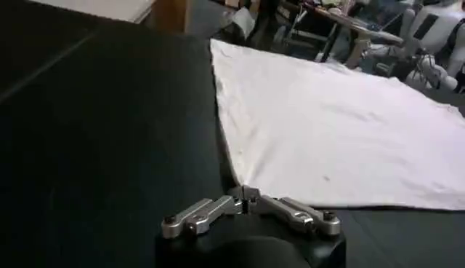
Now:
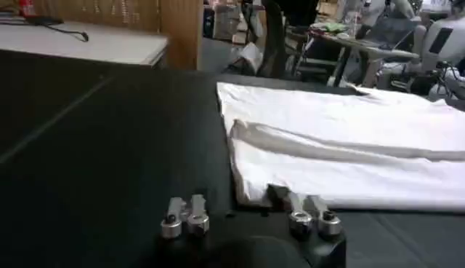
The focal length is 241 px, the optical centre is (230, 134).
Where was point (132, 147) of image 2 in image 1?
[116, 99]
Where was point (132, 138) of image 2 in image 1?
[116, 92]
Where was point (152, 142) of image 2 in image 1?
[134, 96]
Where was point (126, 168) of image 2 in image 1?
[110, 116]
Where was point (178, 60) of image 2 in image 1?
[165, 19]
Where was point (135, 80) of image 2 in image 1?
[120, 36]
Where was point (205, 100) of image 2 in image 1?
[187, 63]
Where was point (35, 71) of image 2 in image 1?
[15, 15]
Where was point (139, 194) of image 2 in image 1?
[121, 138]
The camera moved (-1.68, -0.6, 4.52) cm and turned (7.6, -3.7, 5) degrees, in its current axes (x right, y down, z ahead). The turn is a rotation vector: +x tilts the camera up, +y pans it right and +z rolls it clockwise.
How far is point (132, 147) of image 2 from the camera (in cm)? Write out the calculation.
Same point in image 1: (116, 99)
Lens distortion: small
Without the rotation = (116, 99) rotated by (-7.6, 3.7, -5) degrees = (134, 141)
Parallax in y = 141 - 147 = -6 px, too small to triangulate
Depth ≈ 27.5 cm
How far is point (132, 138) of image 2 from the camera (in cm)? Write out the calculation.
Same point in image 1: (116, 92)
Lens distortion: small
Without the rotation = (116, 92) rotated by (-7.6, 3.7, -5) degrees = (134, 134)
Parallax in y = 134 - 138 = -4 px, too small to triangulate
Depth ≈ 28.9 cm
